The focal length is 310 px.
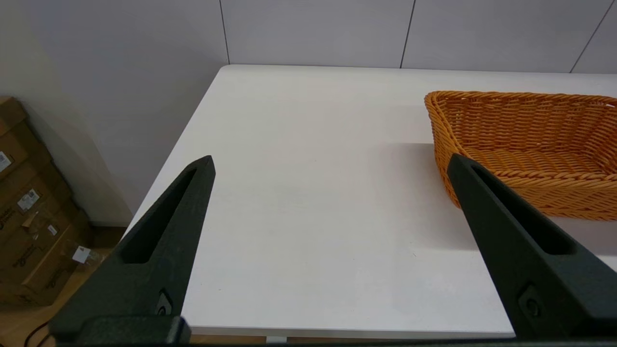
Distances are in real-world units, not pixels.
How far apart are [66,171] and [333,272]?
0.985 meters

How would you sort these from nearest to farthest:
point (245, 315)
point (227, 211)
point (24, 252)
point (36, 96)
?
point (245, 315) → point (227, 211) → point (36, 96) → point (24, 252)

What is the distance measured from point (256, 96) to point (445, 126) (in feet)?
1.199

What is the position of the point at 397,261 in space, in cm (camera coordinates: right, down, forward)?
(9.1, 9.0, 33.5)

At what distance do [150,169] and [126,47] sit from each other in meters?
0.350

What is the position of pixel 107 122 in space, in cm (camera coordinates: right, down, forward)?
(-52.8, -14.2, 79.3)

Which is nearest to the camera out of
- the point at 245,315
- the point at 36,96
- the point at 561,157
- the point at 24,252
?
the point at 245,315

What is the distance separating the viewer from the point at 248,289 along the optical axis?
0.304 m

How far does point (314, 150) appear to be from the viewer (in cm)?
47.8

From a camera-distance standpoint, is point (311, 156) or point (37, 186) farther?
point (37, 186)

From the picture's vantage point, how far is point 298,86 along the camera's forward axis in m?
0.635

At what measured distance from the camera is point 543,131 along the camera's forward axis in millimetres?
455

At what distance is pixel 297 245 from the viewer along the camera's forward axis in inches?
13.61

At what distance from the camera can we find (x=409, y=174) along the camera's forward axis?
17.42 inches

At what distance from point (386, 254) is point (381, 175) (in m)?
0.133

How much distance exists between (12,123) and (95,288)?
3.275ft

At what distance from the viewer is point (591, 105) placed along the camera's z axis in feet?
1.392

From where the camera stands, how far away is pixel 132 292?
0.216ft

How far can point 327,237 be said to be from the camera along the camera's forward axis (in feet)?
1.166

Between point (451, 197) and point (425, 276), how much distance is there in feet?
0.431

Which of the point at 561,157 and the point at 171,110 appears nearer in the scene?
the point at 561,157

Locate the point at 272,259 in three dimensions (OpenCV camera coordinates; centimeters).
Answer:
(-4.4, 8.7, 33.0)

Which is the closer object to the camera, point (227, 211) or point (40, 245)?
point (227, 211)
